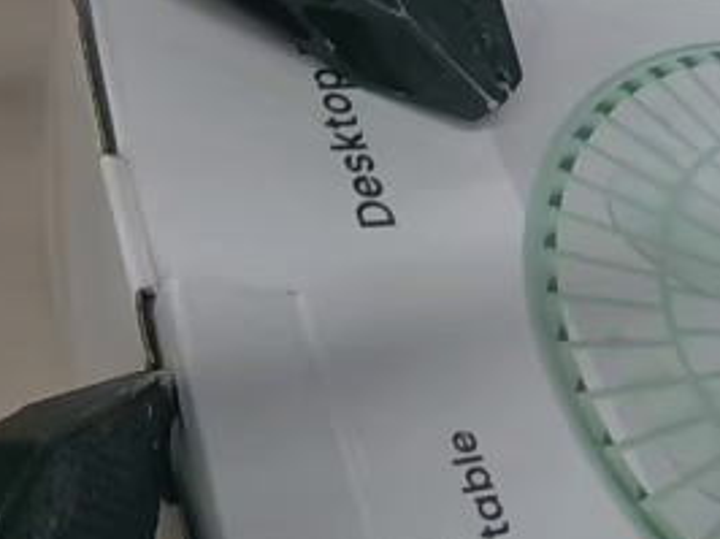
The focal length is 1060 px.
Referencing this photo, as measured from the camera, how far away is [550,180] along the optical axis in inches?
5.13

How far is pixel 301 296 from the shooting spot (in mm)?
112

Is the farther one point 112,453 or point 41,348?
point 41,348

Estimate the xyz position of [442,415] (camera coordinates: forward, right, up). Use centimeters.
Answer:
(10.7, 0.8, -1.5)

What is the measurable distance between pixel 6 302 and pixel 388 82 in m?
0.10

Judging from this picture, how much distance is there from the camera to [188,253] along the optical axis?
0.11m

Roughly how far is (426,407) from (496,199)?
31mm

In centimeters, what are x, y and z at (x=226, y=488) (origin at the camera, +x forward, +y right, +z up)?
(9.7, -1.2, -2.0)

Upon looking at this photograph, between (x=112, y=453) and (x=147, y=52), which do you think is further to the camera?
(x=147, y=52)

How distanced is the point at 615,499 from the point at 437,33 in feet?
0.19

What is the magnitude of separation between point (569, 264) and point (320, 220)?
1.16 inches

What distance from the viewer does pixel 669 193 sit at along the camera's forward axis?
0.13m

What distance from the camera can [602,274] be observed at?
0.401 feet

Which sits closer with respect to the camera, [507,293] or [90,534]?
[90,534]

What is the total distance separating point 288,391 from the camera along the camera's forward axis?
105mm

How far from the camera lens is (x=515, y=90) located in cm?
13.9

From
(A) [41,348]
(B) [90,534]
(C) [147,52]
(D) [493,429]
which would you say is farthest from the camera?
(A) [41,348]

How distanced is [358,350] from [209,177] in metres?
0.03

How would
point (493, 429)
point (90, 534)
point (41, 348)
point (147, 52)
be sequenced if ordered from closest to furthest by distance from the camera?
point (90, 534) → point (493, 429) → point (147, 52) → point (41, 348)

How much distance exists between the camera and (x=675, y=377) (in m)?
0.12

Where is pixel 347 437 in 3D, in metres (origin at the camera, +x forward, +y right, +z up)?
(0.103, -0.001, -0.016)

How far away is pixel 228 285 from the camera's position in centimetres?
11.1

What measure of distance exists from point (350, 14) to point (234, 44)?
1.6 cm
